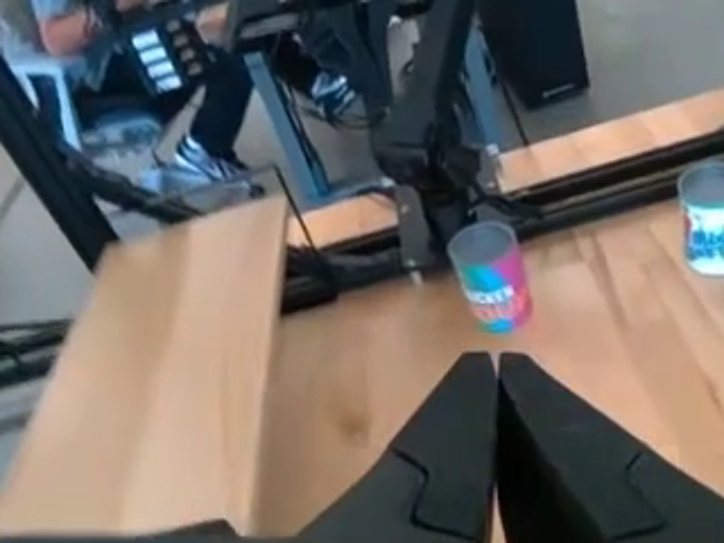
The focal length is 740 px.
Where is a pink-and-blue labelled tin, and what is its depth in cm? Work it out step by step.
Position in the image: (487, 272)
Edges: (474, 225), (515, 328)
Apparent span = √((515 - 474)² + (328 - 225)²) = 111 px
True span ≈ 10.6 cm
Depth = focal length × true span / apparent span = 740 × 10.6 / 111 = 70.7 cm
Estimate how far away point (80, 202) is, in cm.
74.4
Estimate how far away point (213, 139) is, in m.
2.148
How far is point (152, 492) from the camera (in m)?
0.471
